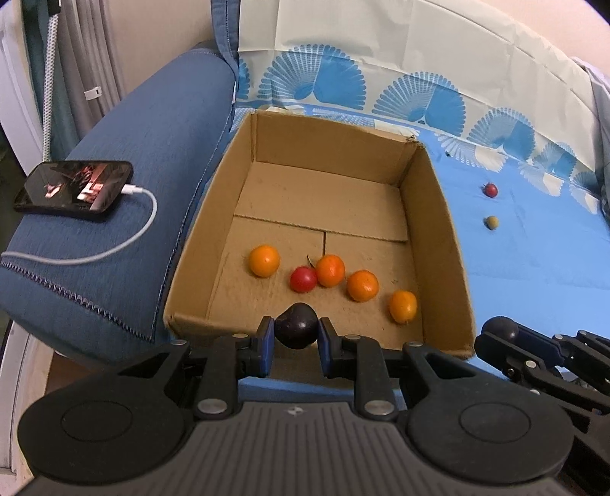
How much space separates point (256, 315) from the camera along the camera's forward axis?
32.5cm

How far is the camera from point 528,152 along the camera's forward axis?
0.648m

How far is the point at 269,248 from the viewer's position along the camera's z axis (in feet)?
1.114

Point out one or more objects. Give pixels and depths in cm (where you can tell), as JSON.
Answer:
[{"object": "white charging cable", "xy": [130, 242]}, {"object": "phone", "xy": [74, 191], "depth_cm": 22.2}, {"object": "small red fruit", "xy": [491, 189], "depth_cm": 53.2}, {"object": "dark plum", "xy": [296, 325], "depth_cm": 13.9}, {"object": "yellow-green fruit", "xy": [491, 223], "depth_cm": 48.0}, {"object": "open cardboard box", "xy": [431, 229], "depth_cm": 35.0}]

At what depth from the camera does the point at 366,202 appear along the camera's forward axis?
452 mm

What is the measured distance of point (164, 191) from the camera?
307 mm

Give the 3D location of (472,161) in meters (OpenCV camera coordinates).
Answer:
(0.458, -0.245, 0.612)

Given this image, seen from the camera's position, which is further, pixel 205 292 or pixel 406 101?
pixel 406 101

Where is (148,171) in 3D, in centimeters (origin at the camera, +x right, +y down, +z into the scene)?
(-17.5, -9.8, 29.0)

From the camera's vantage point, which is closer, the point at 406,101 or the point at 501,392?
the point at 501,392

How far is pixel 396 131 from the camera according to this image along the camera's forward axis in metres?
0.611

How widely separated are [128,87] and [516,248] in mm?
1259

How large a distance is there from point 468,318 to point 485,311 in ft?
0.668

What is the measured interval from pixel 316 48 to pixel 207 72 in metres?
0.256

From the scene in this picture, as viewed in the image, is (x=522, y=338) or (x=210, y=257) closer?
(x=522, y=338)

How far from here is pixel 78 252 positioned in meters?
0.203

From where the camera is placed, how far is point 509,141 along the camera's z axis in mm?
642

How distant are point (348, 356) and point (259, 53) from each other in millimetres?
671
